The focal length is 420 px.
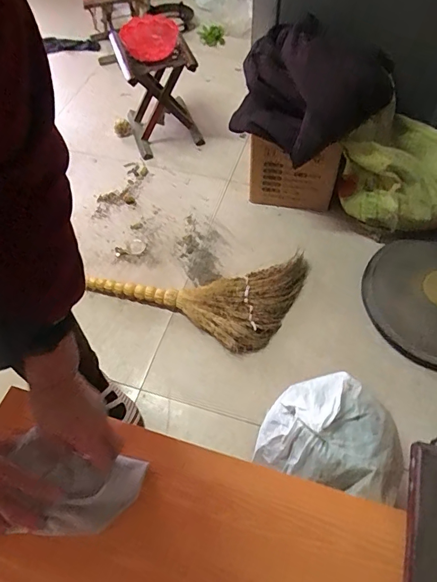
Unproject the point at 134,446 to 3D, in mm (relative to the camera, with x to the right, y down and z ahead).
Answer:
(-118, 218, 598)

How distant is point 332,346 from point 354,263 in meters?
0.297

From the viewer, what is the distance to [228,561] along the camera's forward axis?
52.1 centimetres

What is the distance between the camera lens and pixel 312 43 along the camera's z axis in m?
1.164

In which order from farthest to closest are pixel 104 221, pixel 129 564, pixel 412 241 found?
1. pixel 104 221
2. pixel 412 241
3. pixel 129 564

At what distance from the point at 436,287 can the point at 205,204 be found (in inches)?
31.33

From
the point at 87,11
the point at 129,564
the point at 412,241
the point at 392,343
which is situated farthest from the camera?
the point at 87,11

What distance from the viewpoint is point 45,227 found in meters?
0.430

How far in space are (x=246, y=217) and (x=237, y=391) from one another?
0.648 m

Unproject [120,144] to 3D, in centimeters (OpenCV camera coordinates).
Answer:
(-40.1, -59.8, 173.9)

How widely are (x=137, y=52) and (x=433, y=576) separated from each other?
158.1cm

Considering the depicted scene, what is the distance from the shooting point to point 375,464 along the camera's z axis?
25.27 inches

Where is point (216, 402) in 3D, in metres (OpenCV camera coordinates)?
(-0.006, 0.300, 1.148)

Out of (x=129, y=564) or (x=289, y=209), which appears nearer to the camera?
(x=129, y=564)

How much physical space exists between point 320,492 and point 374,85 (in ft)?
3.714

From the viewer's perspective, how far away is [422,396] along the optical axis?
3.615 ft

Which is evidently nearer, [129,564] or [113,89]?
[129,564]

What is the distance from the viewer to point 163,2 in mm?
2326

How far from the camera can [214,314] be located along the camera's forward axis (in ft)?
3.925

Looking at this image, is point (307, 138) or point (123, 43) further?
point (123, 43)

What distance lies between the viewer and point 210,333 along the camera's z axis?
1195 millimetres

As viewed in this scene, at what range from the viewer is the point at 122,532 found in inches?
21.32

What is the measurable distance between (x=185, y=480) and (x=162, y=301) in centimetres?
72.2
